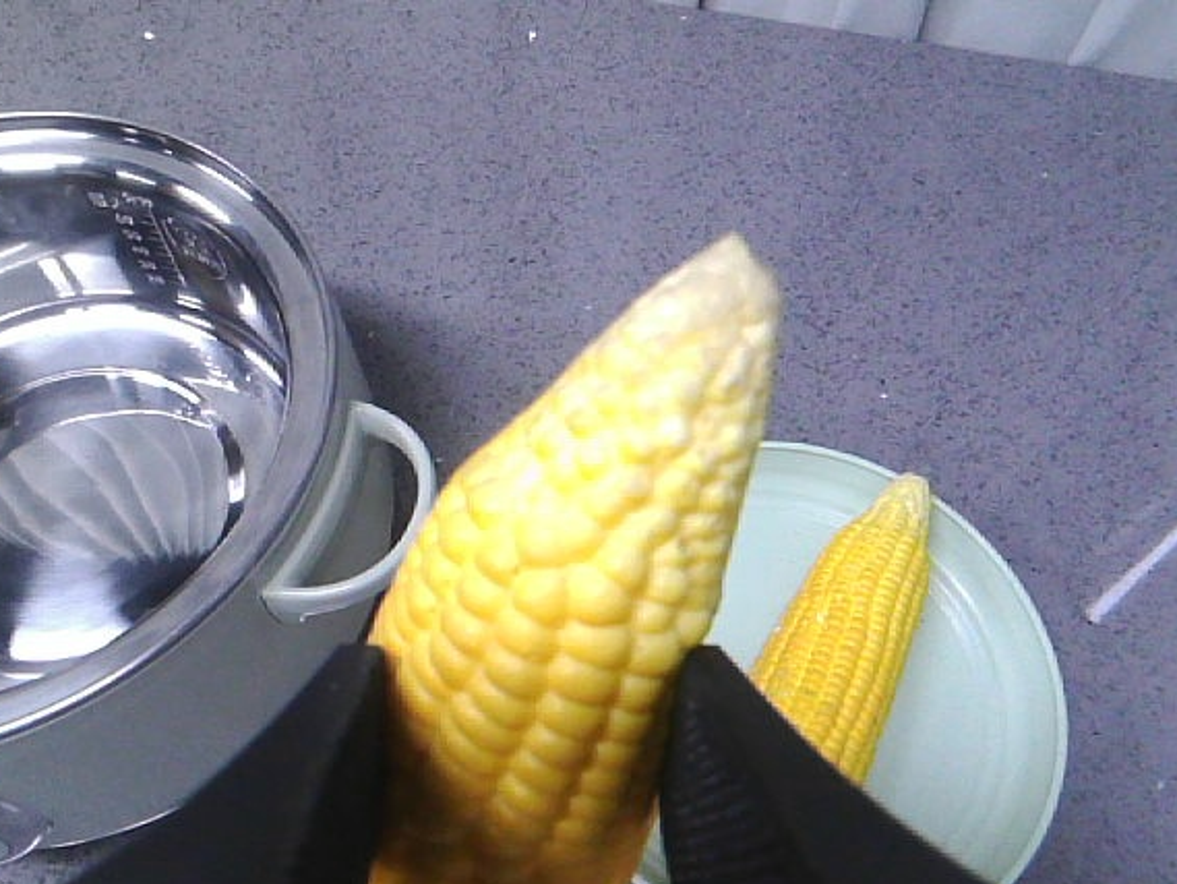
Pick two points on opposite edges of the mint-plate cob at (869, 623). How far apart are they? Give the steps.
Physical size ≈ 4.4 cm
Edge pixels: (794, 598), (913, 638)
Apparent size = √((913 − 794)² + (638 − 598)²) = 126 px
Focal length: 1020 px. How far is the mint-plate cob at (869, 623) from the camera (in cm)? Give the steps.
Depth = focal length × physical size ÷ apparent size = 1020 × 4.4 ÷ 126 = 35.6 cm
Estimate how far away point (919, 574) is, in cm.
38.6
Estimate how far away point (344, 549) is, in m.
0.349
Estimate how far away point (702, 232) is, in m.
0.524
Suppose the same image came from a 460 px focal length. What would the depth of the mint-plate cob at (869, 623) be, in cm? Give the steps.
Depth = focal length × physical size ÷ apparent size = 460 × 4.4 ÷ 126 = 16.1 cm
